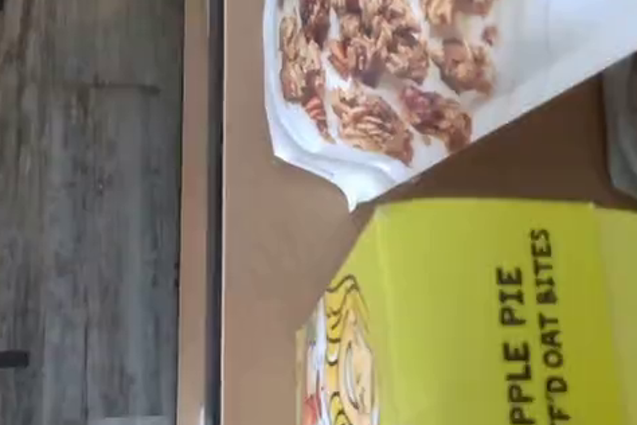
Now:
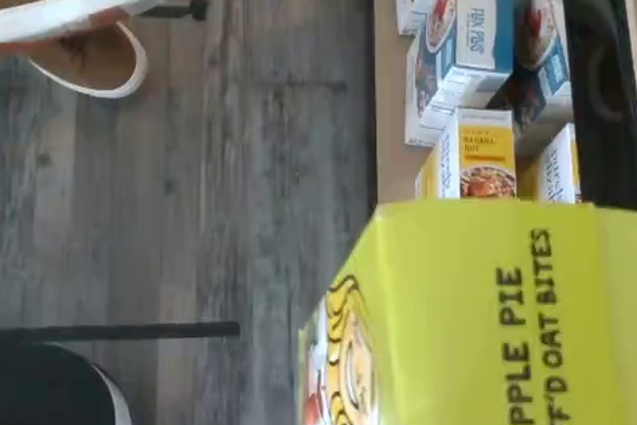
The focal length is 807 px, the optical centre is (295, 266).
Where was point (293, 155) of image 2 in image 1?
[97, 164]
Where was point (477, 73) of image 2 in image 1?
hidden
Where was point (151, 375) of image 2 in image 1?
out of view
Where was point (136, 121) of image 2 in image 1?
out of view
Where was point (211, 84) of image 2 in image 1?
[6, 83]
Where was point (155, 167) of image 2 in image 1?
out of view
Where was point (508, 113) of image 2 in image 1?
hidden
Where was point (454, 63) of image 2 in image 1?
hidden
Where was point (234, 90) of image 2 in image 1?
[33, 91]
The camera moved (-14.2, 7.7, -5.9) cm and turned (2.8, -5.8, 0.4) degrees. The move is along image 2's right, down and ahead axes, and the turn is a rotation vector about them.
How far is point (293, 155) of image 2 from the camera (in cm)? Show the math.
In image 1: (97, 164)
Lens distortion: small
With the camera's turn undone = (97, 164) rotated by (-2.8, 5.8, -0.4) degrees = (182, 207)
Shift in x = 182 - 293 = -111 px
Pixels from centre = 182 - 295 = -113 px
Depth = (focal length × move right - pixels from centre × move ahead) / shift = (807 × (-14.2) - (-113) × (-5.9)) / (-111) = (-11459.4 - 666.7) / (-111) = -12126.1 / (-111) = 109.2 cm
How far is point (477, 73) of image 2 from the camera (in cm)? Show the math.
In image 1: hidden, so can't triangulate
Estimated depth ≈ 85.0 cm
